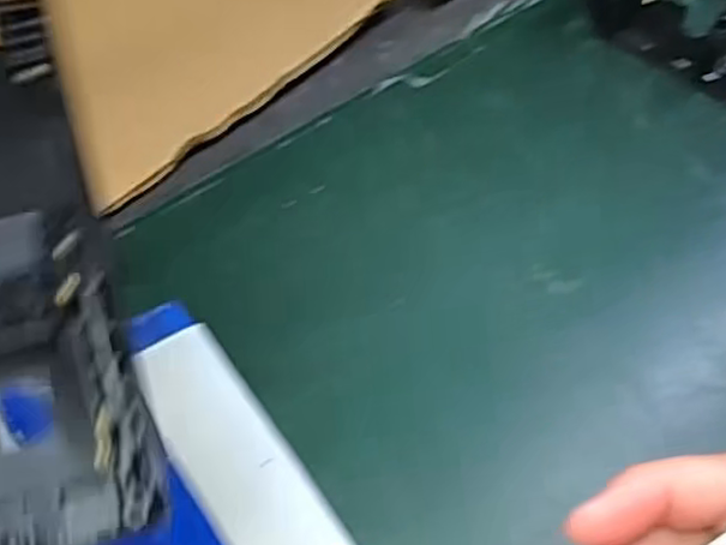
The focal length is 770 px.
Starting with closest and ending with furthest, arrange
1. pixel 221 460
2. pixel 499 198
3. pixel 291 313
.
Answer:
pixel 221 460
pixel 291 313
pixel 499 198

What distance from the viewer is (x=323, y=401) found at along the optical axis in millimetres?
277

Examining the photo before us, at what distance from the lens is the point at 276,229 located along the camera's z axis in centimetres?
32.2

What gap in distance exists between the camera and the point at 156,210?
322mm

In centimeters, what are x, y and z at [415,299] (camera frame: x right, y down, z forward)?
(2.2, 1.1, 30.4)

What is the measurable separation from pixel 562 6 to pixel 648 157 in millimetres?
106

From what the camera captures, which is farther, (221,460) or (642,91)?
(642,91)

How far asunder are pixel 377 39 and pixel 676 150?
0.15 m

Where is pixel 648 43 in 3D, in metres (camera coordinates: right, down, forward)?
(0.138, -0.108, 0.371)

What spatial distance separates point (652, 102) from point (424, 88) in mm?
107

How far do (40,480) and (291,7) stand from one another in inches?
11.33

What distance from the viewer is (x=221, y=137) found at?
0.35 metres

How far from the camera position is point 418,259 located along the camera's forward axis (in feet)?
1.03

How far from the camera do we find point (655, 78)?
369 mm

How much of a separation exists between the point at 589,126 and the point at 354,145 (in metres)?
0.11

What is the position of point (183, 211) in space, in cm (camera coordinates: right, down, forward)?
(-6.9, -2.2, 32.4)

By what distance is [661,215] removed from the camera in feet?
1.07

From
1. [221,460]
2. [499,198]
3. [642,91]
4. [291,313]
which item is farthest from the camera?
[642,91]

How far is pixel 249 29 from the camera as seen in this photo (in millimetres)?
366

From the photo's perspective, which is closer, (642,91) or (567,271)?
(567,271)

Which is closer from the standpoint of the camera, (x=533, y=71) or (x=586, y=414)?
(x=586, y=414)

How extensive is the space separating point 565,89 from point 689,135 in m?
0.06

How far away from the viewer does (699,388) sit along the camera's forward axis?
10.95 inches
